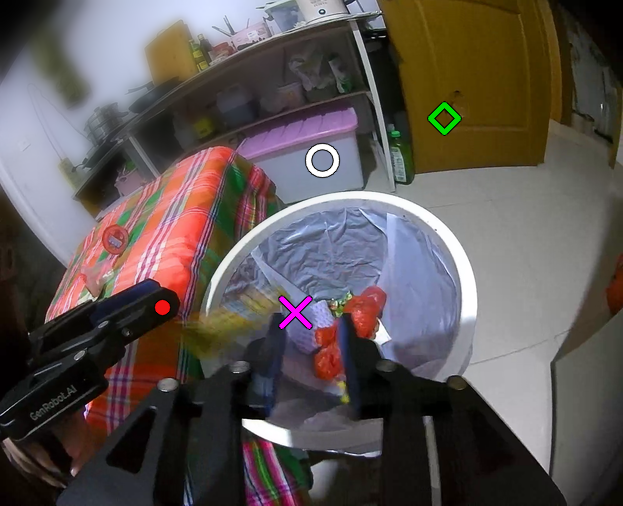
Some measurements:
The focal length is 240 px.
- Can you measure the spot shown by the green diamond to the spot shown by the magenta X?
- 95.5 centimeters.
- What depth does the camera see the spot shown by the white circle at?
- 89.5 centimeters.
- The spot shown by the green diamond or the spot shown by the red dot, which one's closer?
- The spot shown by the red dot.
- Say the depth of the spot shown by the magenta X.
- 32.2 centimeters.
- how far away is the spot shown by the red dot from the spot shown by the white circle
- 89.8 centimeters.
